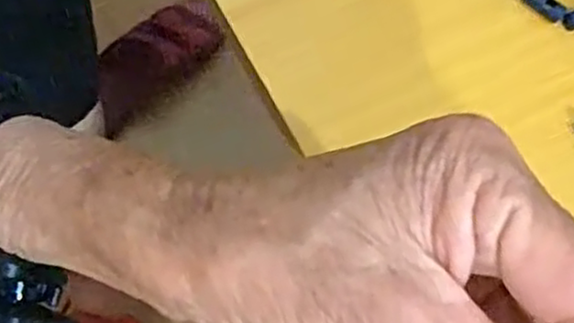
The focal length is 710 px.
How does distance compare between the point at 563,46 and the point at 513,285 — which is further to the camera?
the point at 563,46

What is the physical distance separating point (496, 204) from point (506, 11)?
172mm

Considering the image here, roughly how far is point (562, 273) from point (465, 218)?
2.3cm

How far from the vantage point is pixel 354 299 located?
0.159m

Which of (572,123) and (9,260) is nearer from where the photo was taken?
(9,260)

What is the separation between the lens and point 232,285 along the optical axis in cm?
16.7

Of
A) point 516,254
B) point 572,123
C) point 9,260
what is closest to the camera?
point 516,254

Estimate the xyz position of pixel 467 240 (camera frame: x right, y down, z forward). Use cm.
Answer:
(4.1, 1.8, 16.4)

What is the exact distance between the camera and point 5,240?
8.64 inches

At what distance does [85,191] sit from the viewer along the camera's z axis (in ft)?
0.630

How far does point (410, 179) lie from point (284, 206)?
0.030 m

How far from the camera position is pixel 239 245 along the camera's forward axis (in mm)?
166

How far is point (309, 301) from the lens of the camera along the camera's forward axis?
0.526ft

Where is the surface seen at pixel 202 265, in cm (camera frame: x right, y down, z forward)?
(-2.0, 2.5, 16.9)

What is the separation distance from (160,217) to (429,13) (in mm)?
173

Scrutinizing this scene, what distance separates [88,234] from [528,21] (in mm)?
209

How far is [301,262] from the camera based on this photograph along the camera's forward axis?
163mm

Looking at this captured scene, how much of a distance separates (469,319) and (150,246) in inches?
3.11

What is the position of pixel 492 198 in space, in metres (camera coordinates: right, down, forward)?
(0.046, 0.008, 0.161)

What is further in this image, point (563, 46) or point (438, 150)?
point (563, 46)

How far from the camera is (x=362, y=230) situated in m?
0.163

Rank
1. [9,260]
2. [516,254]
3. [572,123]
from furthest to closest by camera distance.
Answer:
[572,123], [9,260], [516,254]

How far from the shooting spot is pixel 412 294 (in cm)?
16.0
